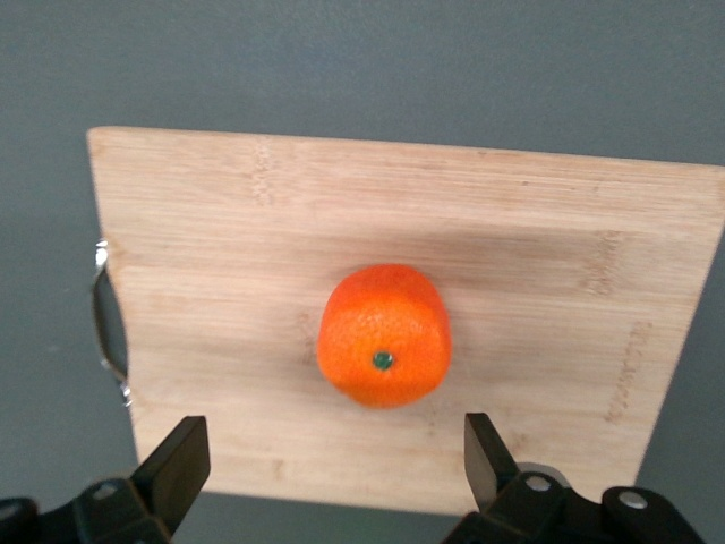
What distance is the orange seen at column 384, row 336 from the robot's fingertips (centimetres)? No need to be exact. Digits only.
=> 5
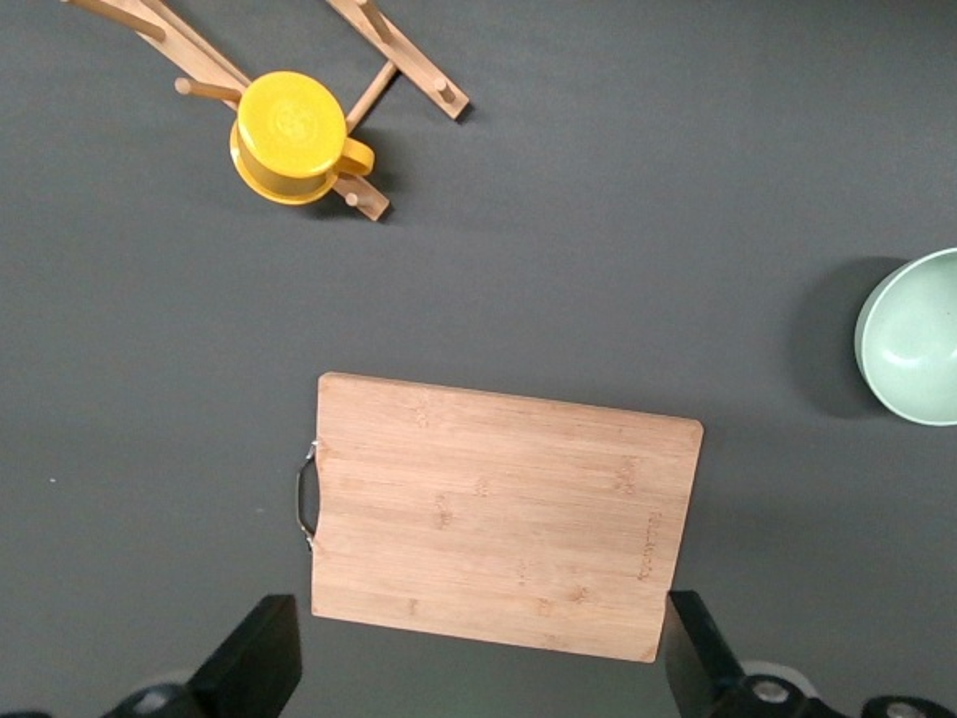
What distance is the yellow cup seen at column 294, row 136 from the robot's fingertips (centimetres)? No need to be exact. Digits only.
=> 36
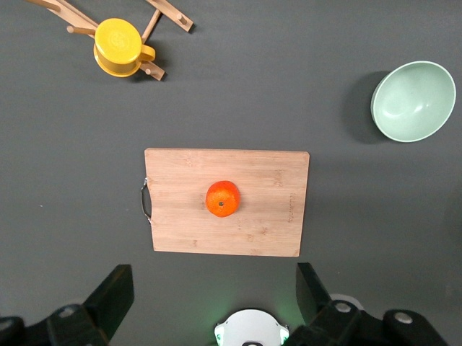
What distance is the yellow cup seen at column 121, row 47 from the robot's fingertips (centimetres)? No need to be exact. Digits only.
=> 40
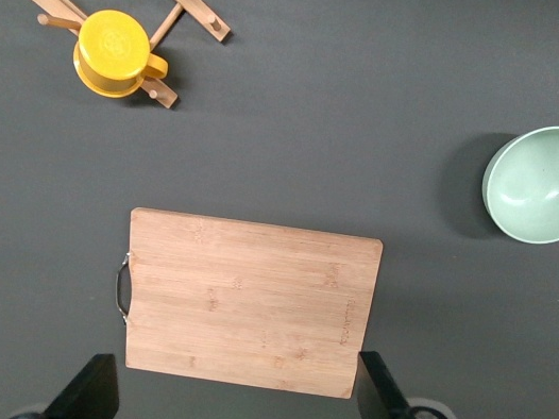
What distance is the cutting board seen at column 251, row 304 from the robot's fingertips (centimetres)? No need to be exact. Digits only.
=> 40
